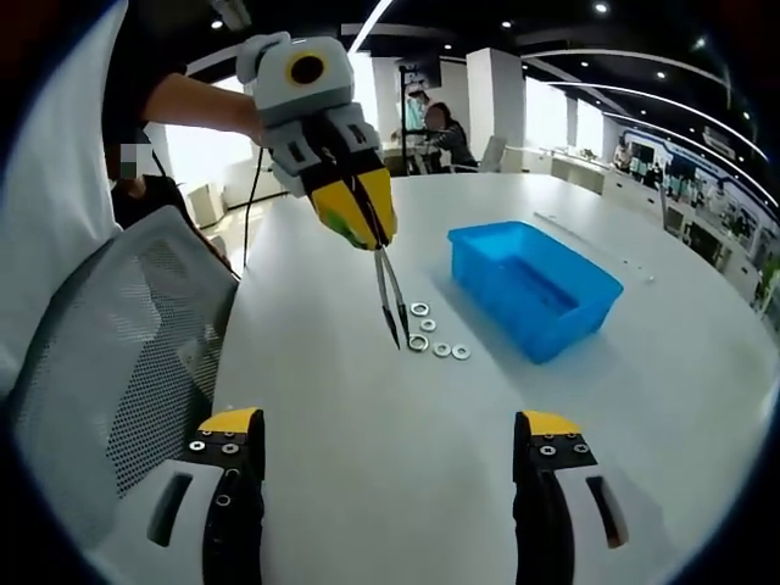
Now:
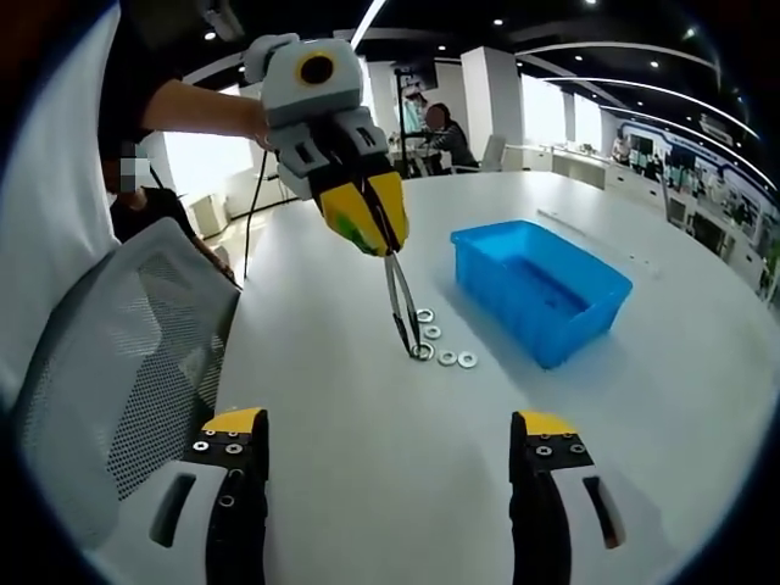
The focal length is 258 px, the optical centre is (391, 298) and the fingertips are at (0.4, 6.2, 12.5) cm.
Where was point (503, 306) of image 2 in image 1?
[498, 303]
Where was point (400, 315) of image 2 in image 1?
[389, 308]
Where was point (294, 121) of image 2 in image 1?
[286, 120]
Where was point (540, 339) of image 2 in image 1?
[532, 335]
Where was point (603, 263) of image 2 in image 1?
[596, 266]
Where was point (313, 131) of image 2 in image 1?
[305, 128]
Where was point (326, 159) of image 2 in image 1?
[317, 157]
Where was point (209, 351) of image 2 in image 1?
[206, 340]
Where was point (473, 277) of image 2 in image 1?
[469, 274]
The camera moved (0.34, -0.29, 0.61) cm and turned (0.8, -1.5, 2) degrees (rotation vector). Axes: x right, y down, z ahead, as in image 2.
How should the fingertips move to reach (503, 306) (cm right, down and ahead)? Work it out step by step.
Same point in image 1: (498, 303)
Lens distortion: small
With the camera's turn undone = (498, 303) rotated by (-0.8, 1.5, -2) degrees = (506, 303)
Parallax in x = 506 - 503 = 3 px, too small to triangulate
Depth by eye ≈ 21.0 cm
Right of the camera ≈ 9.8 cm
Down from the camera ≈ 0.7 cm
Offset = (right, down, depth) - fingertips = (9.8, 0.7, 21.0) - (0.4, 6.2, 12.5) = (9.4, -5.5, 8.5) cm
Would closing now pinch that exact spot? no
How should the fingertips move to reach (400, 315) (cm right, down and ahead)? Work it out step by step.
Same point in image 1: (389, 308)
Lens distortion: small
With the camera's turn undone = (389, 308) rotated by (-0.8, 1.5, -2) degrees = (396, 312)
Parallax in x = 396 - 400 = -4 px, too small to triangulate
Depth by eye ≈ 17.6 cm
Right of the camera = (x - centre x) * depth / focal length = (400 - 391) * 17.6 / 258 = 0.6 cm
Down from the camera = (y - centre y) * depth / focal length = (315 - 298) * 17.6 / 258 = 1.2 cm
Offset = (right, down, depth) - fingertips = (0.6, 1.2, 17.6) - (0.4, 6.2, 12.5) = (0.2, -5.0, 5.1) cm
Would closing now pinch that exact spot? no
